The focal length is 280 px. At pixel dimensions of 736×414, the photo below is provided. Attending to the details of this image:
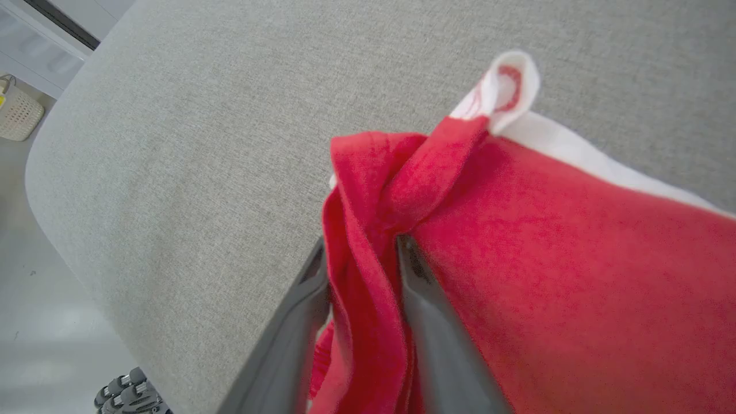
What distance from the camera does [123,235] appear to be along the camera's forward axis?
191 mm

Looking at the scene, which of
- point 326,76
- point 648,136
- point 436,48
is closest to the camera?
point 648,136

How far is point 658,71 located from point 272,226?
19.6cm

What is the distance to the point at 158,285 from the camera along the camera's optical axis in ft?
0.569

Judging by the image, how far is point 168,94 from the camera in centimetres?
22.7

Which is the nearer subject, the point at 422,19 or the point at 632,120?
the point at 632,120

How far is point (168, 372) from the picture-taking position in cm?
15.4

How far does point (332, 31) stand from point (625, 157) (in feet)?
0.598

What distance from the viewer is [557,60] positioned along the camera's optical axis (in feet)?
0.422

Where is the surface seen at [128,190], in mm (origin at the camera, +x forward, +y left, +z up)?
(203, 177, 27)

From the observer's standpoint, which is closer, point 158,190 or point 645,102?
point 645,102

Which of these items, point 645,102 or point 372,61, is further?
point 372,61

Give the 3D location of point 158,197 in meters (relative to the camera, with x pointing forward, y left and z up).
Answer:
(0.194, 0.147, 0.021)

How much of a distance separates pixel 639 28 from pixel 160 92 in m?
0.322

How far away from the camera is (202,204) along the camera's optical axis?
0.183 metres

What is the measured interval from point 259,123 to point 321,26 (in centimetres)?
8.4

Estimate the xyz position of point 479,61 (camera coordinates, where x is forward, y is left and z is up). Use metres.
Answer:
(0.142, -0.057, 0.085)

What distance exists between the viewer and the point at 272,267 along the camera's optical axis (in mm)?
153

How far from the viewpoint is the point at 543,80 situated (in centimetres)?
12.7

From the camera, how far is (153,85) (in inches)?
9.37

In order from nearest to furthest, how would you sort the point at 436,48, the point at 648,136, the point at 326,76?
1. the point at 648,136
2. the point at 436,48
3. the point at 326,76

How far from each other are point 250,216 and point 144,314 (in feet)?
0.304

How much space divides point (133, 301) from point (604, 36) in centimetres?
30.0
